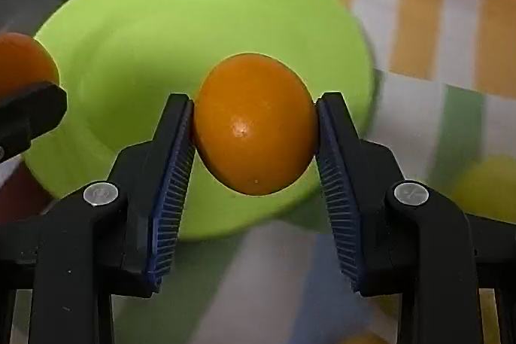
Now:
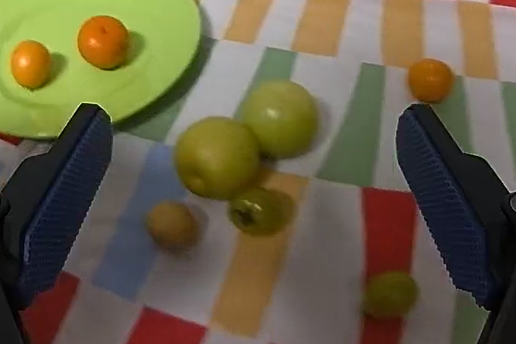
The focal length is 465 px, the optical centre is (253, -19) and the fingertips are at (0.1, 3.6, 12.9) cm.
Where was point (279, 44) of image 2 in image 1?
[460, 80]
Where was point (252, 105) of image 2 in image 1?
[469, 184]
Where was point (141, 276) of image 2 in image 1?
out of view
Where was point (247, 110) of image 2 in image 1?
[453, 182]
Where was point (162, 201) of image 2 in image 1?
[349, 330]
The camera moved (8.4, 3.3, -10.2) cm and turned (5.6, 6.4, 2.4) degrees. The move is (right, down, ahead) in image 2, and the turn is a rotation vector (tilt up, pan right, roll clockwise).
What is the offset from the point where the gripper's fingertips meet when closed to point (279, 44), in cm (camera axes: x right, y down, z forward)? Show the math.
In image 1: (460, 80)
Lens distortion: too large to triangulate
Estimated depth ≈ 37.8 cm
Right of the camera = (x − centre x) × depth ÷ focal length = (279 − 253) × 37.8 ÷ 465 = 2.1 cm
Down from the camera = (y − centre y) × depth ÷ focal length = (44 − (-19)) × 37.8 ÷ 465 = 5.1 cm
Offset = (right, down, depth) − fingertips = (2.1, 5.1, 37.8) − (0.1, 3.6, 12.9) = (2.0, 1.5, 24.9) cm
Between the fingers? no
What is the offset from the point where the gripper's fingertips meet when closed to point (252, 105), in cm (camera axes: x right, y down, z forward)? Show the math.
In image 1: (469, 184)
Lens distortion: too large to triangulate
Estimated depth ≈ 27.7 cm
Right of the camera ≈ -0.1 cm
Down from the camera ≈ 7.6 cm
Offset = (right, down, depth) − fingertips = (-0.1, 7.6, 27.7) − (0.1, 3.6, 12.9) = (-0.2, 4.0, 14.8) cm
Between the fingers? no
